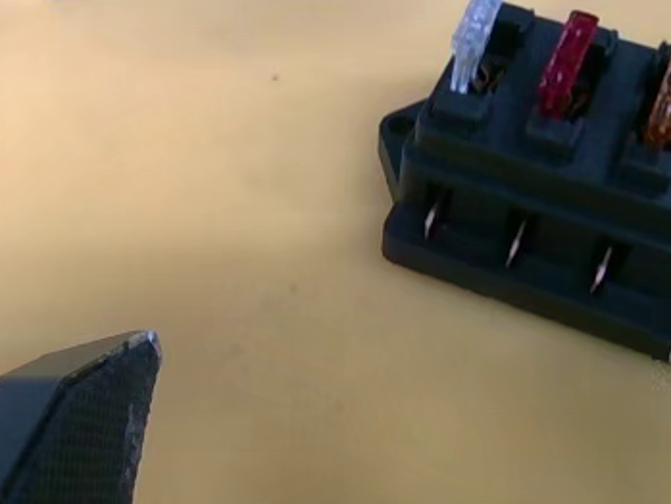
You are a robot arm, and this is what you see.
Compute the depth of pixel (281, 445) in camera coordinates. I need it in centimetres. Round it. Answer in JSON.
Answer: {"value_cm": 12}
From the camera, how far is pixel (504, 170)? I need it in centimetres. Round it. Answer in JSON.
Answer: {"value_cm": 12}
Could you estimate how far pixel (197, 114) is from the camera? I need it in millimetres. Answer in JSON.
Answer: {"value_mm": 162}
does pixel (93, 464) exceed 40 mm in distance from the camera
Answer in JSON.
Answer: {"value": true}
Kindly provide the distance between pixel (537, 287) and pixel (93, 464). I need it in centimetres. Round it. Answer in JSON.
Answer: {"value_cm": 8}
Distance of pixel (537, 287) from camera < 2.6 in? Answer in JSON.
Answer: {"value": false}
